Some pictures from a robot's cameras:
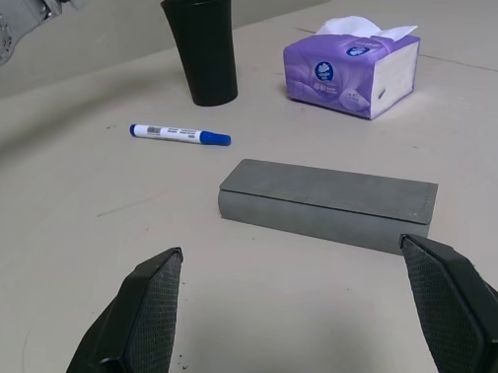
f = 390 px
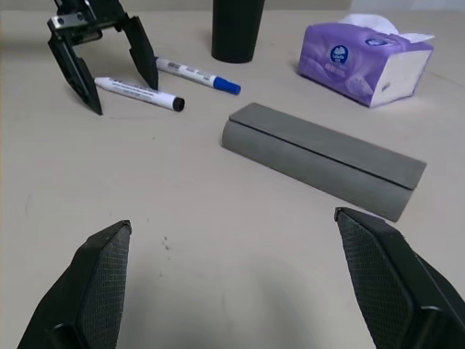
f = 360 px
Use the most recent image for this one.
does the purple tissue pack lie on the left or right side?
right
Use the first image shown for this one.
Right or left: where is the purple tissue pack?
right
